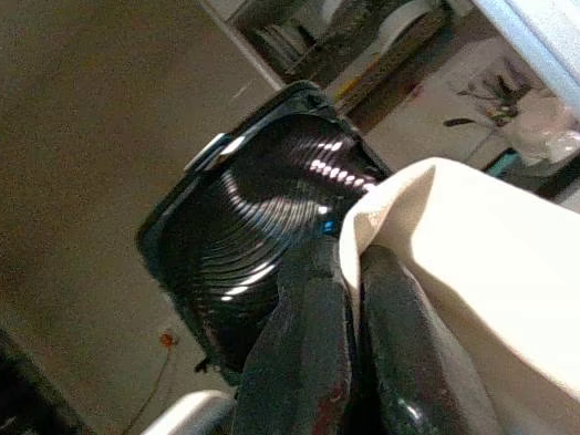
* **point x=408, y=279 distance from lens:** 7.6 cm.
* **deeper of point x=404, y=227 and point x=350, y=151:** Point x=350, y=151.
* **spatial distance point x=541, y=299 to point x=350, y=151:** 70.7 cm.
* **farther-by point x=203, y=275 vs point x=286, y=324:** 75.0 cm.
